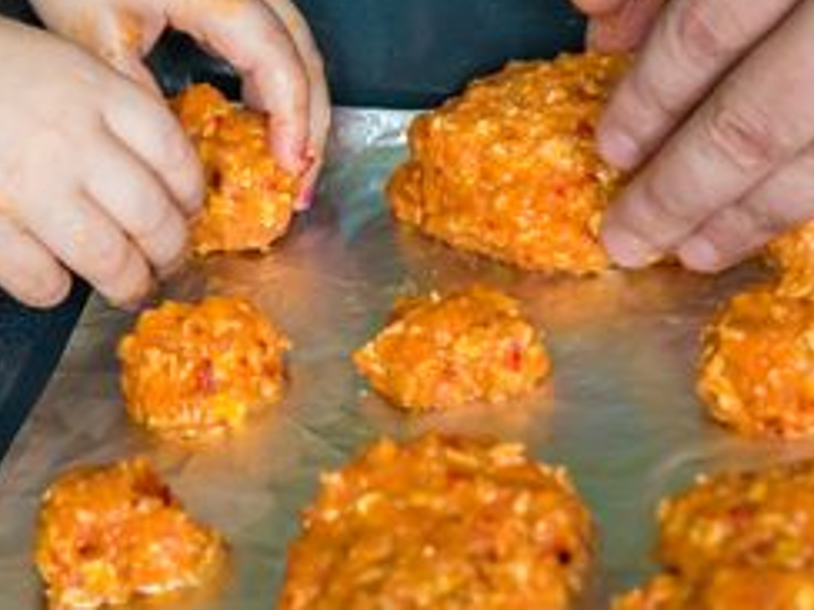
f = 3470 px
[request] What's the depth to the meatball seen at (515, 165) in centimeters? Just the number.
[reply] 72.8
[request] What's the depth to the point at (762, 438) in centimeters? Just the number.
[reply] 69.1
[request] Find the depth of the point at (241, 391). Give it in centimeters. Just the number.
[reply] 71.5
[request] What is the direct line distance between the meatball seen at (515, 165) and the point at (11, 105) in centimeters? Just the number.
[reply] 10.6
